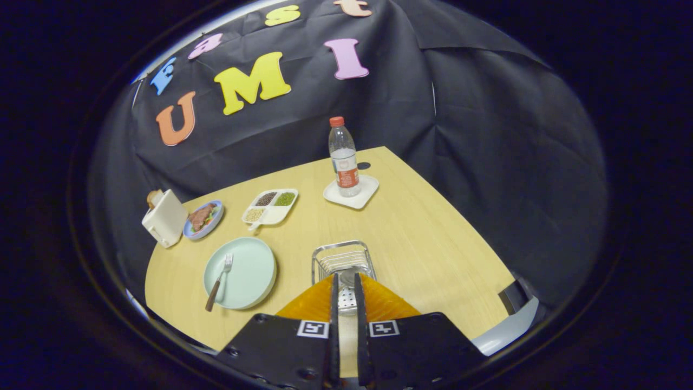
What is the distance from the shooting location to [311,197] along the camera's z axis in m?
0.51

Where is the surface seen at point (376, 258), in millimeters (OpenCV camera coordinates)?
(45, 125, 302)

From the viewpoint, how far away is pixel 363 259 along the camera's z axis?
30.0 cm

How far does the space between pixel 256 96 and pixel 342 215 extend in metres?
0.76

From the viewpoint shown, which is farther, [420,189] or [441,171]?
[441,171]

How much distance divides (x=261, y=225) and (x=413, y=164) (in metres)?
0.89

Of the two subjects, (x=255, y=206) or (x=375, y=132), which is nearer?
(x=255, y=206)

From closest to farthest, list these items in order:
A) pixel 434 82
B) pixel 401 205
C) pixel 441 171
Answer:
pixel 401 205 → pixel 434 82 → pixel 441 171

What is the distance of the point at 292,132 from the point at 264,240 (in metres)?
0.61

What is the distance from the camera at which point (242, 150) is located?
71.4cm

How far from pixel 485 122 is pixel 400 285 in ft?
2.55

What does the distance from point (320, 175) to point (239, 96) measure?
0.64 m

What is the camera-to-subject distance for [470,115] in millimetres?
557

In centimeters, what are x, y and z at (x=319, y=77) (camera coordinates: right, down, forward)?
(-14.9, -66.0, 61.5)

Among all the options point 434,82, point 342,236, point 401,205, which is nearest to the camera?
point 342,236

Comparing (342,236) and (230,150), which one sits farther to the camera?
(230,150)

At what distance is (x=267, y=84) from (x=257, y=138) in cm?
32.0

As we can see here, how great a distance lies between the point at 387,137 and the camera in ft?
2.86

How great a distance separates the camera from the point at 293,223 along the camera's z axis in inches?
16.59

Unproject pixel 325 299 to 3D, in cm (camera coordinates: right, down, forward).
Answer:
(-1.7, 7.6, 9.6)

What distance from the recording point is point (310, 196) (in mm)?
518

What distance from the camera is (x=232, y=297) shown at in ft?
0.77

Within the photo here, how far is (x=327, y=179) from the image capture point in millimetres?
598
